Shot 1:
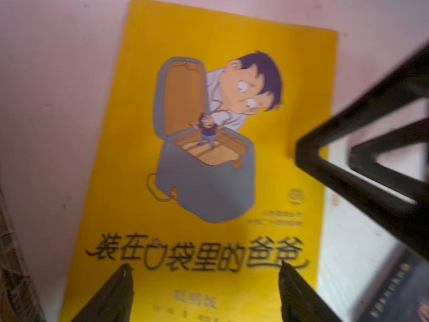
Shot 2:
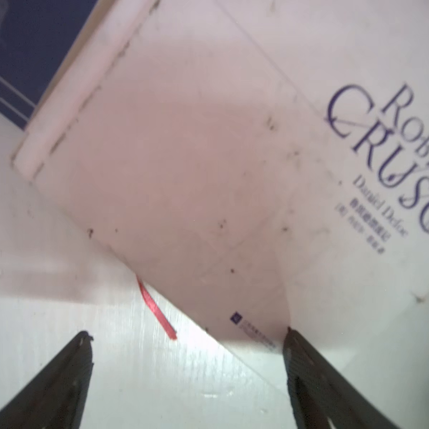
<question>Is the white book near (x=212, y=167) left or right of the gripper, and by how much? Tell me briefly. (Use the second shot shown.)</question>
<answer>For the white book near (x=212, y=167): 10 millimeters to the right.</answer>
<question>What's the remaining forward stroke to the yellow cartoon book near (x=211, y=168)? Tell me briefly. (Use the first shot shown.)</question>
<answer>About 59 millimeters, forward only.</answer>
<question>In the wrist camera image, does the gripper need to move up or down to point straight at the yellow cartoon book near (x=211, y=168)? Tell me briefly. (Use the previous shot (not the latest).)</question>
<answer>Needs to go up.</answer>
